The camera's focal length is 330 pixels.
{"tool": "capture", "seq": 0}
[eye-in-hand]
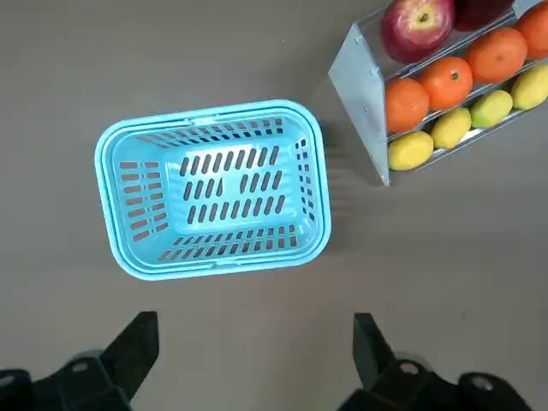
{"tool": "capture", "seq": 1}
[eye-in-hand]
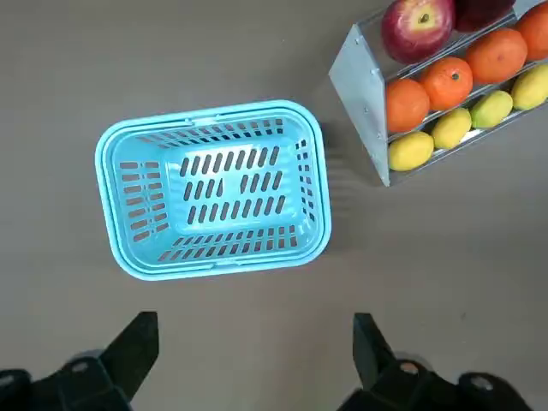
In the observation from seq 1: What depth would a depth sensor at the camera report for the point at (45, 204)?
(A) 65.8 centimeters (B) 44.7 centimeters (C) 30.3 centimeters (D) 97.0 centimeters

A

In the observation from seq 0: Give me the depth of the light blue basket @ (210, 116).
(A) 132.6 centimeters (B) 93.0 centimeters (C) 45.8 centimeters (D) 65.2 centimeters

C

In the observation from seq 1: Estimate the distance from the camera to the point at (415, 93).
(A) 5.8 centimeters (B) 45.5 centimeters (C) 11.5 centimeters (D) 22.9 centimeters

B

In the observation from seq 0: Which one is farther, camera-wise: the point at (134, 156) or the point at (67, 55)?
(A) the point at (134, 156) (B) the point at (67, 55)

B

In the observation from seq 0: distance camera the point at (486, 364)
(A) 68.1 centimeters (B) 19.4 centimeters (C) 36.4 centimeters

A

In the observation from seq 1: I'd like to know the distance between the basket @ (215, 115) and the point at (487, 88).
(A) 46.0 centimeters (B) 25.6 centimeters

A

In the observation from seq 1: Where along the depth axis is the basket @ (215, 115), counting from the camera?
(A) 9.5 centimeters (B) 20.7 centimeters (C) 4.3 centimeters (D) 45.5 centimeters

D

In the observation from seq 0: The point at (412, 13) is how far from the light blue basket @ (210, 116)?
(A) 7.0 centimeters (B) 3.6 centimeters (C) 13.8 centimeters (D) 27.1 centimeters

D

